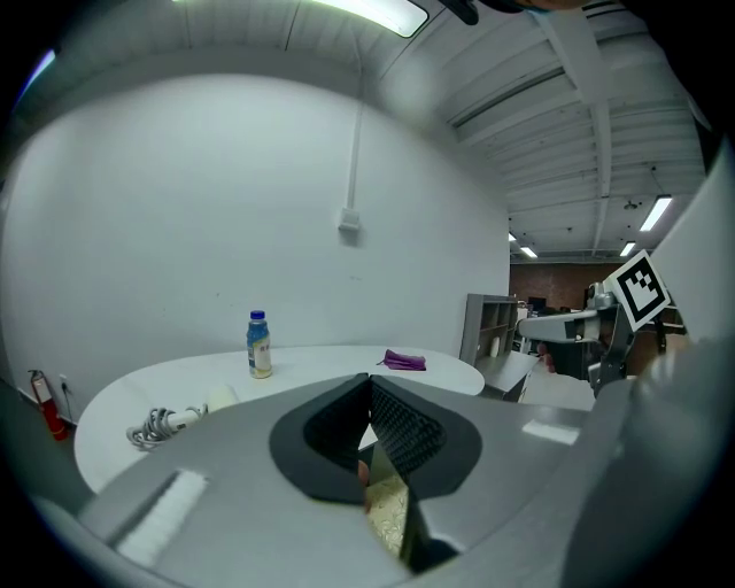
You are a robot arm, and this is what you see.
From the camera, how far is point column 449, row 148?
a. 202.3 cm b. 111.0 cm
b

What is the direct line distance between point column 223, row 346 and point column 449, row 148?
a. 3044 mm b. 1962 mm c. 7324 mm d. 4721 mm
b

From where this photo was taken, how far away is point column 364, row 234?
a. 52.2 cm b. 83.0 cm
b

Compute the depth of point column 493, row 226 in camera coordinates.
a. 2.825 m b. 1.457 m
b

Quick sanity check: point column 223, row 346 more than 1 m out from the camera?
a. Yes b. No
b

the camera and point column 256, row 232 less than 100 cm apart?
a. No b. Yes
b

